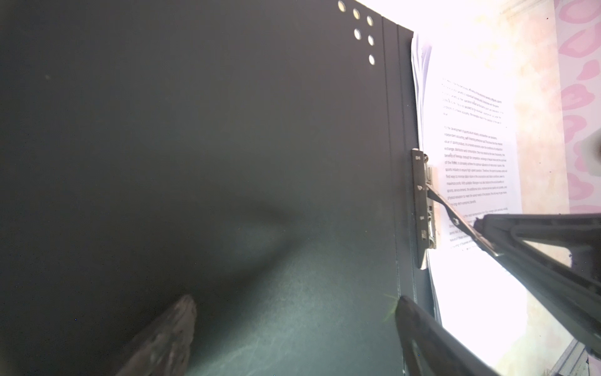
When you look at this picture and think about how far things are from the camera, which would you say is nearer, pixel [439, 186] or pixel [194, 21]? Pixel [194, 21]
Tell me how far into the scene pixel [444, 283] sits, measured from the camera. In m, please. 0.198 metres
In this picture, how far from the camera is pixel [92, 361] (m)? 0.079 metres
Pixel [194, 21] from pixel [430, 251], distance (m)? 0.231 metres
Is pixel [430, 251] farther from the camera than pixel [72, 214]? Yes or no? Yes
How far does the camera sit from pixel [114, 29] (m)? 0.088 metres
